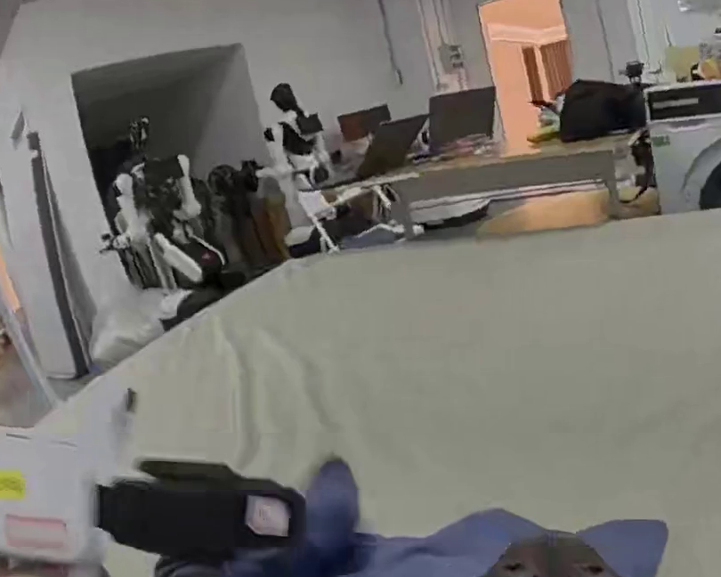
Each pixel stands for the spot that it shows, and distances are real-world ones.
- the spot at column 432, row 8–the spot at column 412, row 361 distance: 6.52m
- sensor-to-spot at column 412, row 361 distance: 0.67m
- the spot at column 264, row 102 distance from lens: 5.30m
